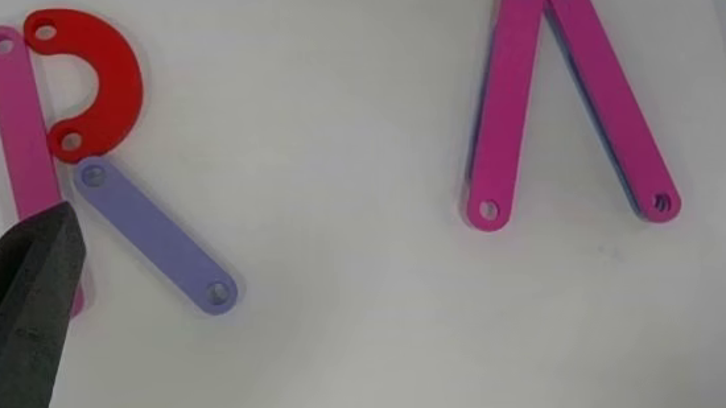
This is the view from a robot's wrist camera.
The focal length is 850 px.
Estimate the camera's range to the spot at pixel column 693, row 336. 15.6 in
distance camera the spot at pixel column 73, row 320 13.7 in
Estimate, in the real 3D scene, the distance from the spot at pixel column 508, row 123 to the spot at pixel column 528, row 279. 2.8 in
